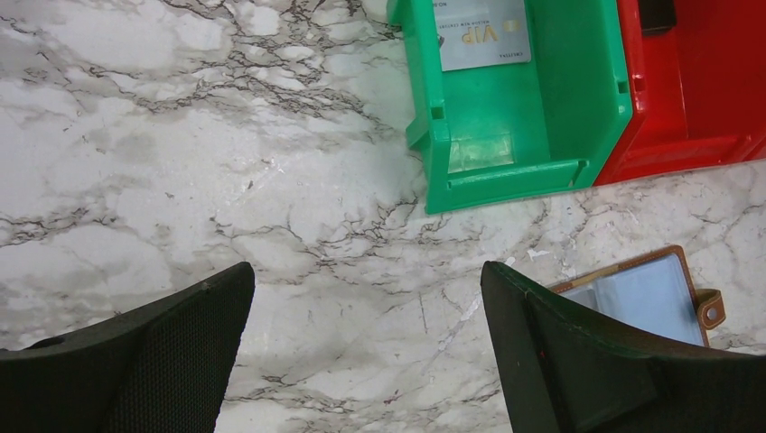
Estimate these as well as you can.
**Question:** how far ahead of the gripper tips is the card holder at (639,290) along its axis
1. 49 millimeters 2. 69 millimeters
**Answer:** 2. 69 millimeters

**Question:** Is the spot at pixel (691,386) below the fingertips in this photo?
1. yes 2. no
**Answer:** 1. yes

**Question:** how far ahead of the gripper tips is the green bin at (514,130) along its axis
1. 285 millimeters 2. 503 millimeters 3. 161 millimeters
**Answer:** 3. 161 millimeters

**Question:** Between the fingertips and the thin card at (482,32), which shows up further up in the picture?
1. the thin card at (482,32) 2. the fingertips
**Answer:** 1. the thin card at (482,32)

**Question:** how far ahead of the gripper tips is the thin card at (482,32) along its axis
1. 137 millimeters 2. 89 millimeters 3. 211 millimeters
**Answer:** 3. 211 millimeters

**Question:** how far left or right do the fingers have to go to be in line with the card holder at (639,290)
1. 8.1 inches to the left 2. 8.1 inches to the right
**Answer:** 2. 8.1 inches to the right

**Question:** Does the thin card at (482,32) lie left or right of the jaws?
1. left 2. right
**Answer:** 2. right

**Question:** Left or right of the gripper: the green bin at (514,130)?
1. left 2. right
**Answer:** 2. right

